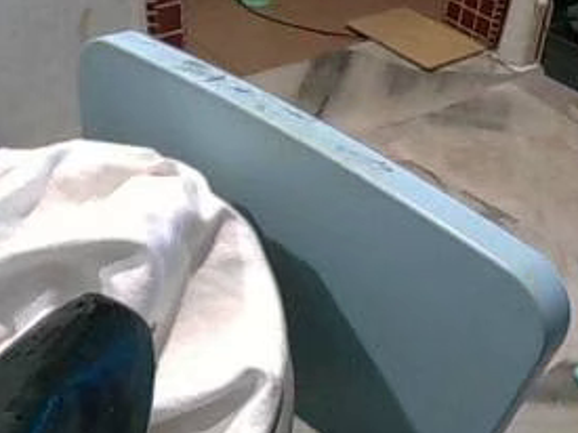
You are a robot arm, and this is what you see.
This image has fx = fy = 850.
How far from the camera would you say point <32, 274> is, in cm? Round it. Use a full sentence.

Measured from the camera, point <32, 274> is 37 cm away.

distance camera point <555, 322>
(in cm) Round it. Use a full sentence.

Measured from the camera, point <555, 322> is 41 cm away.

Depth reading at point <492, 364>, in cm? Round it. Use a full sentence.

The range from the camera to point <492, 364> is 44 cm.

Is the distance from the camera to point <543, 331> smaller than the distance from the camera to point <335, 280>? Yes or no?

yes

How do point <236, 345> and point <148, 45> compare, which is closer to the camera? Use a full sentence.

For point <236, 345> versus point <148, 45>, closer to the camera is point <236, 345>.

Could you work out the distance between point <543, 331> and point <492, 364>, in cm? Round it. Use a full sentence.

Between point <543, 331> and point <492, 364>, the distance is 4 cm.

